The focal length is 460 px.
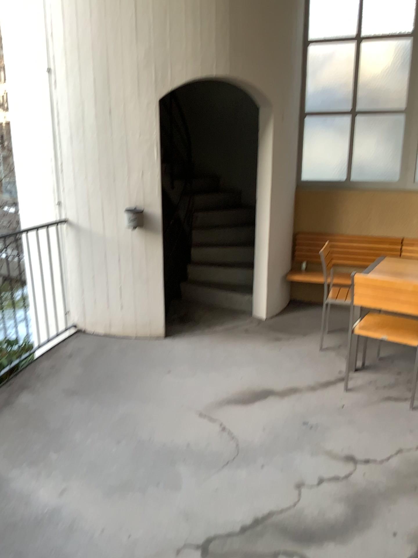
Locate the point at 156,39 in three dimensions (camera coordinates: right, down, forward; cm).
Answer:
(-39, -178, 353)

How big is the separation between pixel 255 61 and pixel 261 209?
51.4 inches

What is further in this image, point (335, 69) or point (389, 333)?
point (335, 69)

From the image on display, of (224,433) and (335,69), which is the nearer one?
(224,433)

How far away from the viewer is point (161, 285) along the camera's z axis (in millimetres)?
3994

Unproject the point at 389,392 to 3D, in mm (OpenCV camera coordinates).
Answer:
(1247, 819, 3174)

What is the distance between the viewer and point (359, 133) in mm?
4785

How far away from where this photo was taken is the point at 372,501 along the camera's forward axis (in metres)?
2.19

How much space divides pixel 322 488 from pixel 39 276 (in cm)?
309

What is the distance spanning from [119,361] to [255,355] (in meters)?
1.09

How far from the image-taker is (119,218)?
153 inches

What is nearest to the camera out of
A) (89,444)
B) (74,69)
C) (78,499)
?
(78,499)

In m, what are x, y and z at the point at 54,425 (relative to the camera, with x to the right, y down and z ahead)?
(-0.92, 0.91, 2.77)

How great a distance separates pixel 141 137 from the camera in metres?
3.69

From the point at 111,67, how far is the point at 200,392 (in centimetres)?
254

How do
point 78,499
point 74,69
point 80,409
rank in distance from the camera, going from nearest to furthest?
point 78,499 < point 80,409 < point 74,69

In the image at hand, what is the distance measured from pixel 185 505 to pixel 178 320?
2466 millimetres

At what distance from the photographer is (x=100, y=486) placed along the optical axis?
2.27 metres

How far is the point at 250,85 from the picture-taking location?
12.7ft

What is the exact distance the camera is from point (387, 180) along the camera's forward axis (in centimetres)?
478

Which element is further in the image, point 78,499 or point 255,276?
point 255,276

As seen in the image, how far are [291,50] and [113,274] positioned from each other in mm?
2626

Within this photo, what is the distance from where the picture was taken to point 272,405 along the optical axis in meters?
3.04
